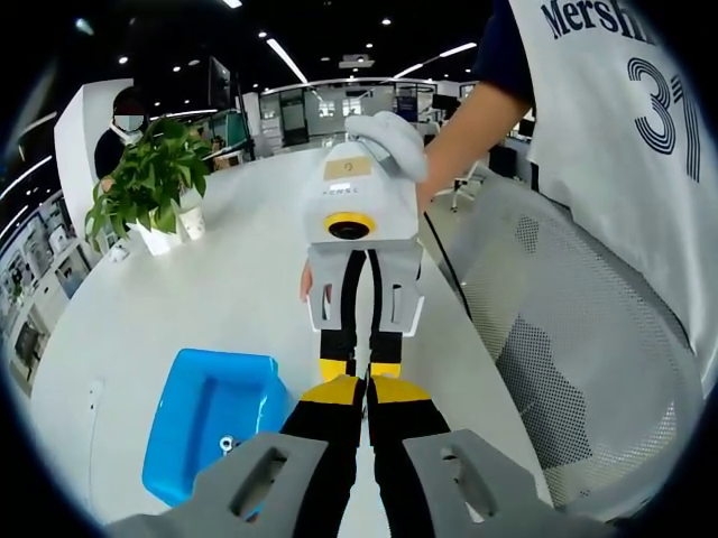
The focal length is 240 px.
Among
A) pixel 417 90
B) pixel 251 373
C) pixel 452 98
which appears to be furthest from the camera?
pixel 417 90

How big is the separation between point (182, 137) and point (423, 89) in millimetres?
6174

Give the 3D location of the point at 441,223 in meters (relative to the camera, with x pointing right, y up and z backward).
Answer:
(0.752, 0.457, -2.165)

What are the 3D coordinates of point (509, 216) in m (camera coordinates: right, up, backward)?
(0.191, 0.071, -0.261)

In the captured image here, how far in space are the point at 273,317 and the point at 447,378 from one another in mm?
223

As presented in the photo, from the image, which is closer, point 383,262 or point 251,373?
point 383,262

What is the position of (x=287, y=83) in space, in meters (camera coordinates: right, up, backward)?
(-1.836, 4.567, -4.210)

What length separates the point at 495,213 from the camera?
280 mm

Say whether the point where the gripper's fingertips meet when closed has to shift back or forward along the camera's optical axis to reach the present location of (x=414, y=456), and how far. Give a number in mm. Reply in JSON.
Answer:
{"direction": "back", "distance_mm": 68}

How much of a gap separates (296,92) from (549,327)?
622.8 cm

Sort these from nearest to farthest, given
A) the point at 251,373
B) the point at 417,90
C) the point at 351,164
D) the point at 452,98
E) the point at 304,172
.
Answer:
the point at 351,164, the point at 251,373, the point at 304,172, the point at 452,98, the point at 417,90

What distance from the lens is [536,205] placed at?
0.735ft

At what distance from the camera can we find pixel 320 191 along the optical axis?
0.111 meters

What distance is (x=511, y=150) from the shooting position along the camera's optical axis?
9.474ft

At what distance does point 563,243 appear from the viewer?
195 millimetres

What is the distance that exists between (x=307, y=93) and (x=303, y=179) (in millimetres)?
5390

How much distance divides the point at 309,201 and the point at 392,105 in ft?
20.275

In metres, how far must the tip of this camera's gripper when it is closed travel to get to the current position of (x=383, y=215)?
0.088

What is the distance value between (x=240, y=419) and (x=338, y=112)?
6.104 metres

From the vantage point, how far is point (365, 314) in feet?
0.954

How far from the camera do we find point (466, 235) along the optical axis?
0.331 m

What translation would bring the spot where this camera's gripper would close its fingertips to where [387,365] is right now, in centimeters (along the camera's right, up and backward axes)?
(1.3, -0.6, -3.5)

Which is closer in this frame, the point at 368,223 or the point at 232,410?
the point at 368,223

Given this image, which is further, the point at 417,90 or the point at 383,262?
the point at 417,90

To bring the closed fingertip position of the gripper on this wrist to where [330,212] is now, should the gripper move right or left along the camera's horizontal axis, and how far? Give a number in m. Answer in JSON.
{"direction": "left", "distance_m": 0.020}

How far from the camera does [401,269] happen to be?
0.164 meters

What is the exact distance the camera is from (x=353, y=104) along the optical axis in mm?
4699
